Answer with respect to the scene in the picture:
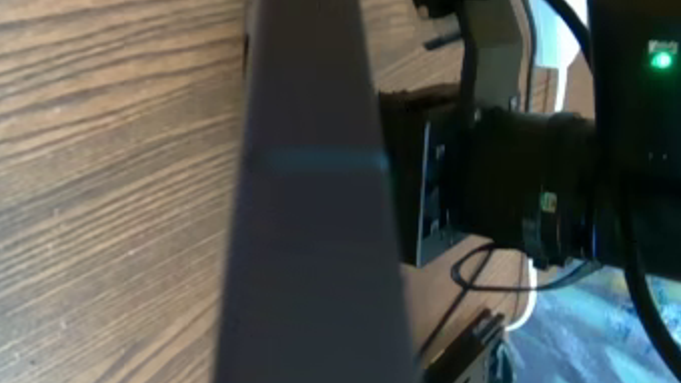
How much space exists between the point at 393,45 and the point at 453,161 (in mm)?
158

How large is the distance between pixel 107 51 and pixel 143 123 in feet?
0.119

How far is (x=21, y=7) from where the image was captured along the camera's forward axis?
0.219m

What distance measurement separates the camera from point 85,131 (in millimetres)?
252

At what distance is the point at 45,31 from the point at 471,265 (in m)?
0.449

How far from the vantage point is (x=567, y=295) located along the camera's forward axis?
1.101 m

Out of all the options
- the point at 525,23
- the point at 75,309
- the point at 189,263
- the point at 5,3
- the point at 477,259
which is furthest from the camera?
the point at 477,259

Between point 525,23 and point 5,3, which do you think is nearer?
point 5,3

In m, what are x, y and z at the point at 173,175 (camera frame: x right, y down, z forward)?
(-0.078, -0.007, 0.295)

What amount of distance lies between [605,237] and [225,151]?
17.1cm

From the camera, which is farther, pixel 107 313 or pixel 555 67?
pixel 555 67

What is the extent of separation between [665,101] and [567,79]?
488 millimetres

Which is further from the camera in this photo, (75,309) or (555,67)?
(555,67)

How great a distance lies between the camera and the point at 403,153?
0.862 feet

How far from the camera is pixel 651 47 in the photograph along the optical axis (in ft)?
0.644

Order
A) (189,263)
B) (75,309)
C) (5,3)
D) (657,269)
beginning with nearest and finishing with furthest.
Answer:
1. (5,3)
2. (657,269)
3. (75,309)
4. (189,263)

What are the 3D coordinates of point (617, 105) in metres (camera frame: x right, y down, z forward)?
(0.086, -0.027, 0.217)

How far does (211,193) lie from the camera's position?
0.317 meters

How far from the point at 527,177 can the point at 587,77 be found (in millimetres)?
502

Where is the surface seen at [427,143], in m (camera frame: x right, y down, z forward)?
(0.033, -0.019, 0.259)

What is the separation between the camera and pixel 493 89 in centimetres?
29.6

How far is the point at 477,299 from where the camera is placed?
24.90 inches

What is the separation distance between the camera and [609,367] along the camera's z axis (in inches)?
43.33
